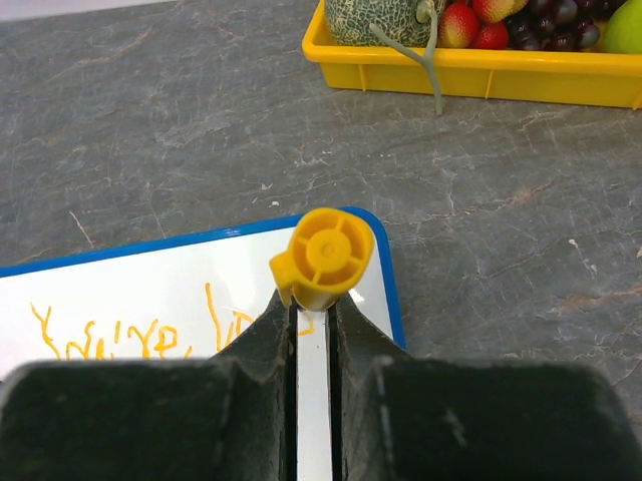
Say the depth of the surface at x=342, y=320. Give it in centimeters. 10.4 cm.
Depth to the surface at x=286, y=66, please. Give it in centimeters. 48.2 cm.
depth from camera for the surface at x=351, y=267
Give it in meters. 0.073 m.
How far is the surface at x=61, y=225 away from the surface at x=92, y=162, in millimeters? 88 mm.
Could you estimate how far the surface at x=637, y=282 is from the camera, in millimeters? 298 mm.
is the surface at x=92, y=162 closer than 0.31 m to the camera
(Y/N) N.
